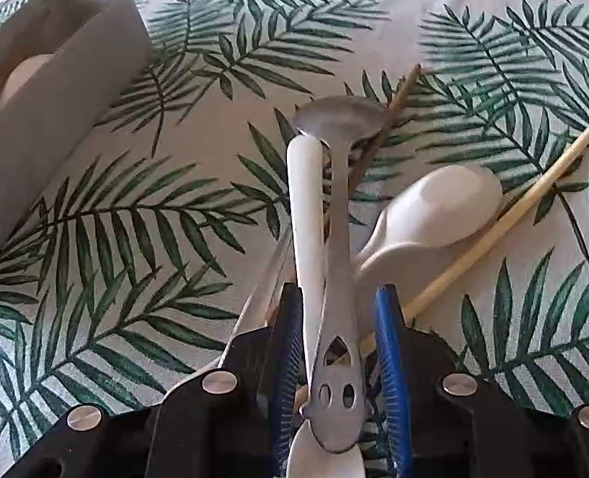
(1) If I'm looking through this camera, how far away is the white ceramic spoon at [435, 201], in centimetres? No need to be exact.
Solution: About 15 centimetres.
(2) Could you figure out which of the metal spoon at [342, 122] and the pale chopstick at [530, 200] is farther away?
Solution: the metal spoon
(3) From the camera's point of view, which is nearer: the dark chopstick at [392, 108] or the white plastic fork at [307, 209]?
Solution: That would be the white plastic fork.
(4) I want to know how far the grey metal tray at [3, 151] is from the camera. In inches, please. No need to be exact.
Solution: I'd say 7 inches.
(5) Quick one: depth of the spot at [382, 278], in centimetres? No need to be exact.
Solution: The depth is 15 centimetres.
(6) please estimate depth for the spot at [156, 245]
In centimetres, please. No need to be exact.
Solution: Close to 18 centimetres.
